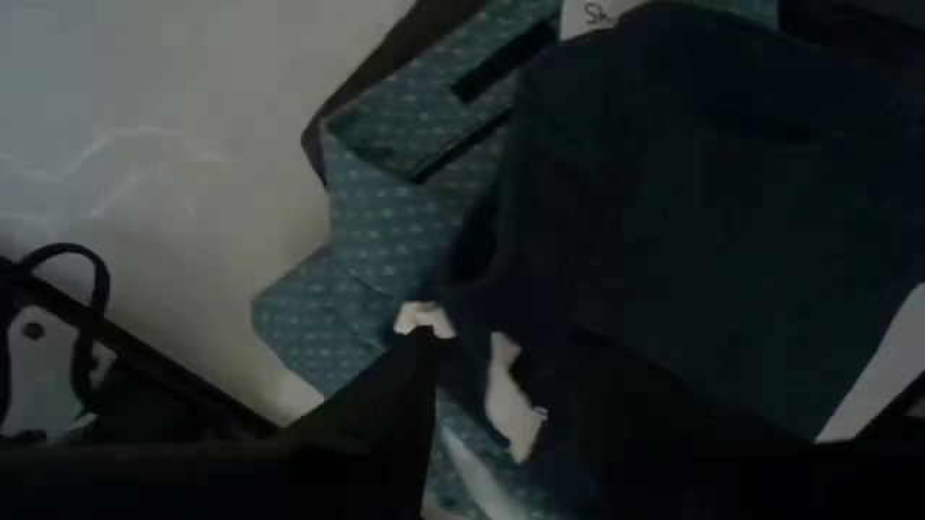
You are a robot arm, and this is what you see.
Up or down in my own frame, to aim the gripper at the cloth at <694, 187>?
up
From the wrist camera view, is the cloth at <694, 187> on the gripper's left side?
no
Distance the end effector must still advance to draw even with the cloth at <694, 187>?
8.8 centimetres
